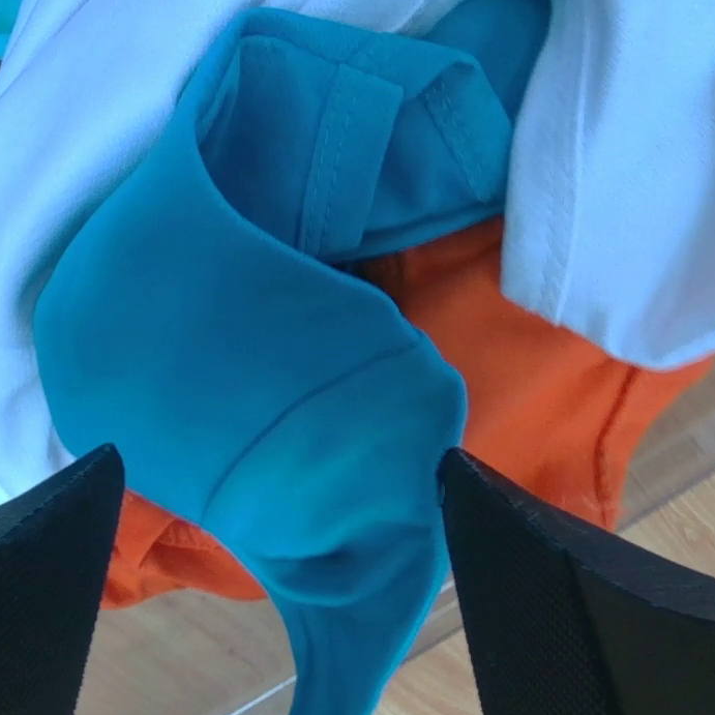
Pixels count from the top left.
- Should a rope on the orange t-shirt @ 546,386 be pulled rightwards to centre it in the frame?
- no
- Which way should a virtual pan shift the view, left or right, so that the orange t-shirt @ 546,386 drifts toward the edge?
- left
